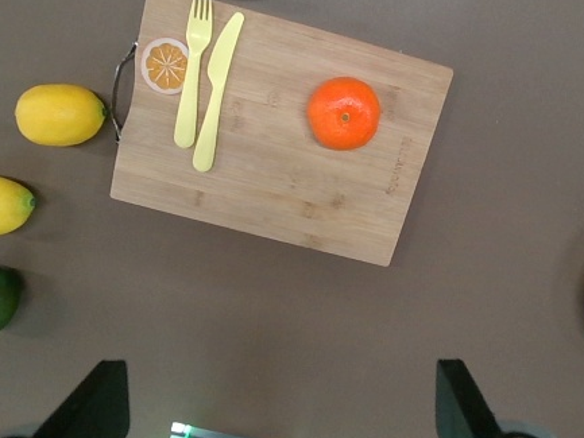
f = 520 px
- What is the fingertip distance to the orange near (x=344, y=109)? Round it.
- 37 cm
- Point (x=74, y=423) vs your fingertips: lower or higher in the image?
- lower
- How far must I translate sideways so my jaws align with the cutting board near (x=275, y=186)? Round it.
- left 4 cm
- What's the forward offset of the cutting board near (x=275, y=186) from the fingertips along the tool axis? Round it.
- 43 cm
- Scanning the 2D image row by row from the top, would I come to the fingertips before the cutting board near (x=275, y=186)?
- no
